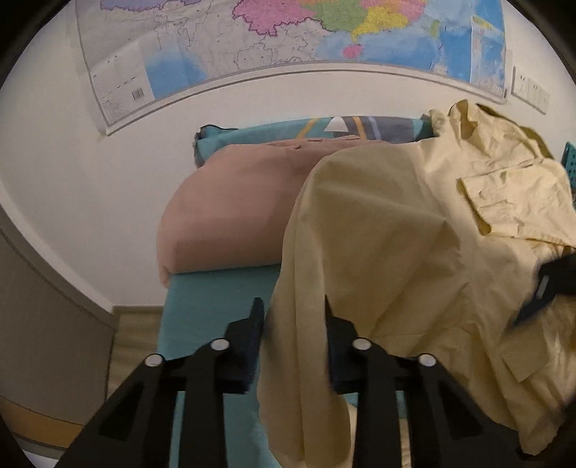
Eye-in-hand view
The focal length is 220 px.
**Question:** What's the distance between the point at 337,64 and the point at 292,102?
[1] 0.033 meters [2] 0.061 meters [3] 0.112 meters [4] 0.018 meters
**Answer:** [3] 0.112 meters

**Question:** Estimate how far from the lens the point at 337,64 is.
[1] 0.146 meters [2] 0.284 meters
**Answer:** [2] 0.284 meters

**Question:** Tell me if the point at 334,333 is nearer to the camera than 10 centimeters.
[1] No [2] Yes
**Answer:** [2] Yes

